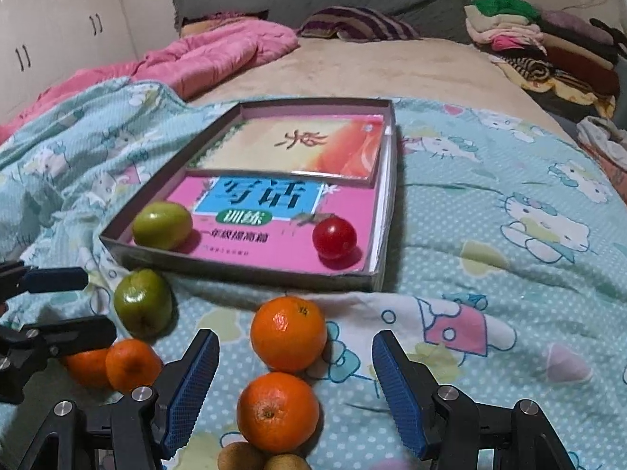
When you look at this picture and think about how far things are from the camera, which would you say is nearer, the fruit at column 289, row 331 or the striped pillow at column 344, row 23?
The fruit
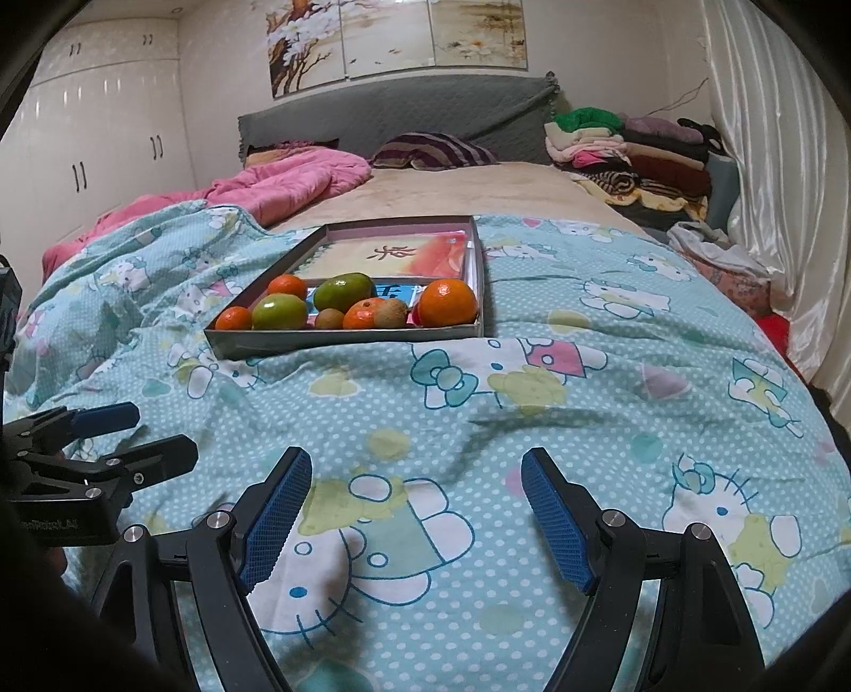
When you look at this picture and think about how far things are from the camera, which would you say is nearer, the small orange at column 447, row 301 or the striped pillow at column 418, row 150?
The small orange
